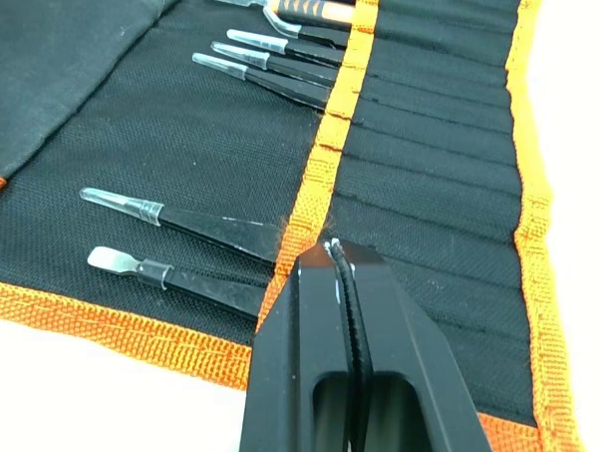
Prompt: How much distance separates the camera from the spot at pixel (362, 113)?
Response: 5.4 inches.

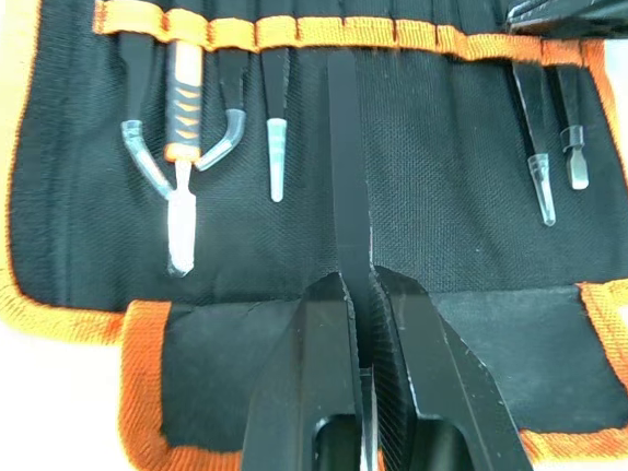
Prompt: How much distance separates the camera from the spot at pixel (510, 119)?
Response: 6.3 inches.

